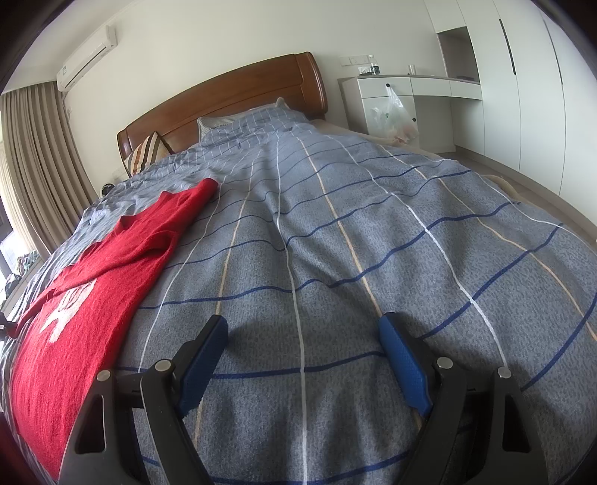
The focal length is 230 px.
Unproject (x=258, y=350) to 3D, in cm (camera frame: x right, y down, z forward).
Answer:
(-2.0, 4.4, 9.8)

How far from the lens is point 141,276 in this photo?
0.173m

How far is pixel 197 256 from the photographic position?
0.186 meters

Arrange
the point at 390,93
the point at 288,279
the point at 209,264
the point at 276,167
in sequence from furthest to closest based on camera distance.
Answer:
the point at 390,93 → the point at 276,167 → the point at 209,264 → the point at 288,279

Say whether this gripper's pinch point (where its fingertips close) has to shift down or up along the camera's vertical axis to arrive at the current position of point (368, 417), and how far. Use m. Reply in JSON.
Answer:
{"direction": "down", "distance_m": 0.023}

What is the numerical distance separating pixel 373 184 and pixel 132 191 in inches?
52.90

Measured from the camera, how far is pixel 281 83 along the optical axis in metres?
1.362

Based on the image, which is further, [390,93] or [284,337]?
[390,93]

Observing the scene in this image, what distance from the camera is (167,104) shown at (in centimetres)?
132.9

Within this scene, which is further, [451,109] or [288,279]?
[451,109]

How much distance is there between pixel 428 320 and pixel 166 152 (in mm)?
2035

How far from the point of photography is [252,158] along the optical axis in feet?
1.567

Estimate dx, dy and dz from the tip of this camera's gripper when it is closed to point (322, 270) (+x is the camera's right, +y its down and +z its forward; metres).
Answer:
(0.011, -0.028, 0.003)

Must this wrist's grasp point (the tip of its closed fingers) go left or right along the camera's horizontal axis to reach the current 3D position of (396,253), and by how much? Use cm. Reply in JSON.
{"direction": "right", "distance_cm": 5.1}

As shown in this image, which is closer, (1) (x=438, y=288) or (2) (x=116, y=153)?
(1) (x=438, y=288)

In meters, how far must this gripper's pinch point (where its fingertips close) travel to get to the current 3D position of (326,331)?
0.031

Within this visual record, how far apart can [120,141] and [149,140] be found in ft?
1.300

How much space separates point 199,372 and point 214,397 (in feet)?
0.072

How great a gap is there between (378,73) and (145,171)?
67.06 inches

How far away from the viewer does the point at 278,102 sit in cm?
137.0

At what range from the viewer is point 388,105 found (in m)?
1.218

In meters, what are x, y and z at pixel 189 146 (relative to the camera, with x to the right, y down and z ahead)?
(-0.889, -0.870, 1.521)

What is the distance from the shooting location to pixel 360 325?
9.9cm

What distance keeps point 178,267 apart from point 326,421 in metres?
0.167

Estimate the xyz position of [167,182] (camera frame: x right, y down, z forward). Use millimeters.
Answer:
(-525, -288, 757)

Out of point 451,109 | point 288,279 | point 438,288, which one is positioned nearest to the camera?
point 438,288

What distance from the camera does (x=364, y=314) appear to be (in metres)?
0.104
